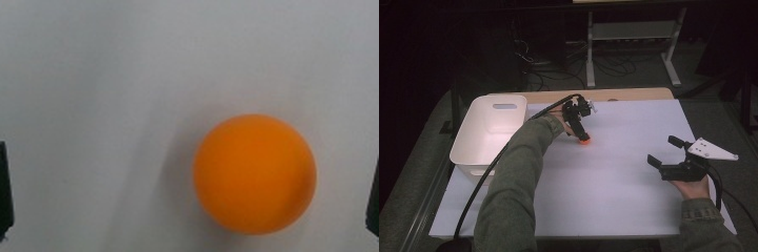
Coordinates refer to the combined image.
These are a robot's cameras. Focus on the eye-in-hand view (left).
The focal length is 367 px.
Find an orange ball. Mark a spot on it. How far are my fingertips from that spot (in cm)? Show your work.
Where the fingertips would meet: at (187, 155), depth ≈ 11.4 cm
Orange ball: at (255, 174), depth ≈ 11.1 cm
Ahead = object depth - fingertip depth = 11.1 - 11.4 = -0.3 cm
Right of the fingertips ≈ 2.0 cm
Down from the fingertips ≈ 0.5 cm
Total distance = √(ahead² + right² + down²) = √((-0.3)² + 2.0² + 0.5²) = 2.1 cm
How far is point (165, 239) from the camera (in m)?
0.15
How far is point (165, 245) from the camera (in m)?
0.15
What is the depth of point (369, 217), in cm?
8.7
